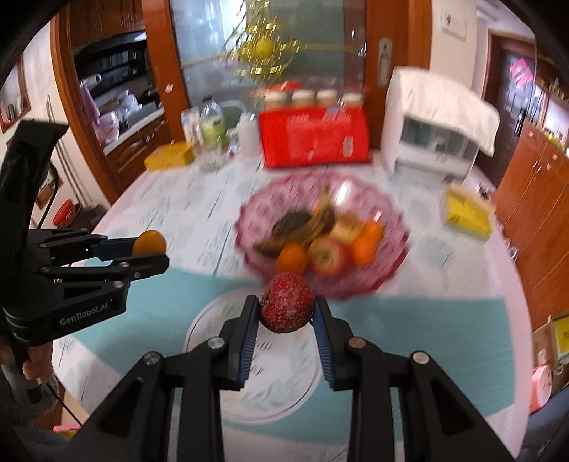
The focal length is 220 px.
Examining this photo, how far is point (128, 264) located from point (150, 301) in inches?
10.25

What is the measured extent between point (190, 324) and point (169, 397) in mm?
277

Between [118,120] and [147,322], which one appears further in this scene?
[118,120]

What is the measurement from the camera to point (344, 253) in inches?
11.27

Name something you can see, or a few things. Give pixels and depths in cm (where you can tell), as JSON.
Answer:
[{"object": "red speckled fruit", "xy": [287, 307], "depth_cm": 10.4}, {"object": "white plate", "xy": [285, 384], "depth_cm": 24.6}, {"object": "pink glass fruit bowl", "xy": [395, 227]}]

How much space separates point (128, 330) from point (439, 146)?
0.773 meters

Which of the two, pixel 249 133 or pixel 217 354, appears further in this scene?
pixel 249 133

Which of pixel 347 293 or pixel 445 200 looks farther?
pixel 445 200

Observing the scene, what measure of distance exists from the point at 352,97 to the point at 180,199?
0.524m

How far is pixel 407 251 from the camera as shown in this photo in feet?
0.919

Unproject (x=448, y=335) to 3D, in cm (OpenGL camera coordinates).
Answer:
(26.4, -14.7, -25.6)

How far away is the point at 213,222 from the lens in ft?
1.451

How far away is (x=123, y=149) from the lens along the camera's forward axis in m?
1.105

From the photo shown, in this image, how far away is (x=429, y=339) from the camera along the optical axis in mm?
260

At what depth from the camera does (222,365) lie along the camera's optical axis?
0.231 feet

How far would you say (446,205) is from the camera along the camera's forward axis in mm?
390

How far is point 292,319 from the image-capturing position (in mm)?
104

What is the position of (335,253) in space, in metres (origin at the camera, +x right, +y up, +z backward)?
(0.067, -0.011, -0.286)
